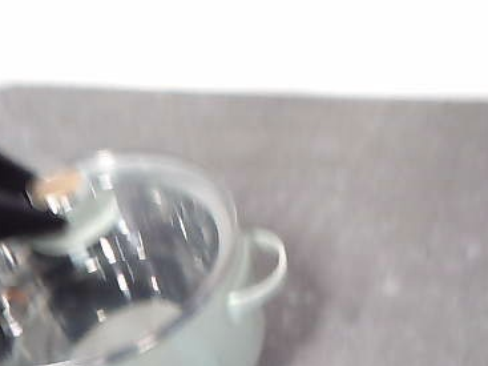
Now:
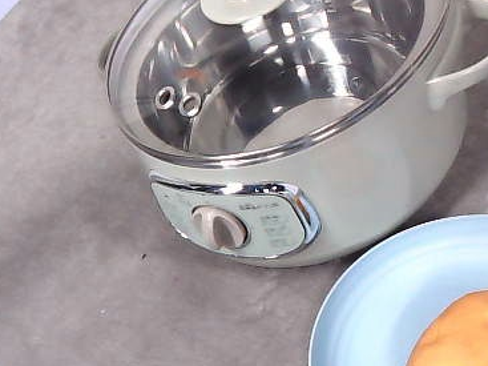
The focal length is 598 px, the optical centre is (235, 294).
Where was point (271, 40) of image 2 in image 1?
[93, 261]
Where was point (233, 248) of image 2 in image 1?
out of view
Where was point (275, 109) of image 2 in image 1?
[100, 318]
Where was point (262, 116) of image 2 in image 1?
[87, 324]
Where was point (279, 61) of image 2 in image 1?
[102, 276]
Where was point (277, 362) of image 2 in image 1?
out of view
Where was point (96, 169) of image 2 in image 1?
out of view
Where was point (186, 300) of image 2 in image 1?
out of view
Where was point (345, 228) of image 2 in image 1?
out of view
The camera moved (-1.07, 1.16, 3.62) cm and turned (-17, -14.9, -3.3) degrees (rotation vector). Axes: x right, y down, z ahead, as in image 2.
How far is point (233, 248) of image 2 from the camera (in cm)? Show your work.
In image 1: out of view, so can't triangulate
Depth by eye ≈ 40.3 cm
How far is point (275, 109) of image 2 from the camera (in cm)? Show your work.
In image 1: (100, 318)
Lens distortion: small
With the camera's turn undone = (100, 318) rotated by (17, 14.9, 3.3) degrees = (261, 134)
Disparity in y = 134 - 109 = 25 px
Pixels from centre = 134 - 294 = -160 px
Depth = (focal length * move down - pixels from centre * move ahead) / disparity = (598 * 1.16 - (-160) * 3.62) / 25 = (693.68 - (-579.2)) / 25 = 1272.88 / 25 = 50.9 cm
